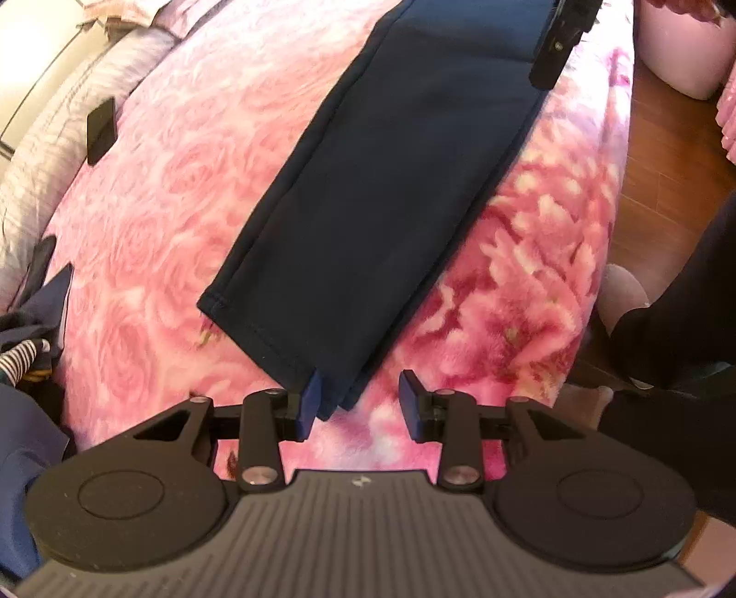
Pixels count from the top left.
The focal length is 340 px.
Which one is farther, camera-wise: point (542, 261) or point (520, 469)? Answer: point (542, 261)
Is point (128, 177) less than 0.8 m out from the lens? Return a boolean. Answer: true
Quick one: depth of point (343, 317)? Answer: approximately 0.193 m
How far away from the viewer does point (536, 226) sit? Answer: approximately 0.178 m
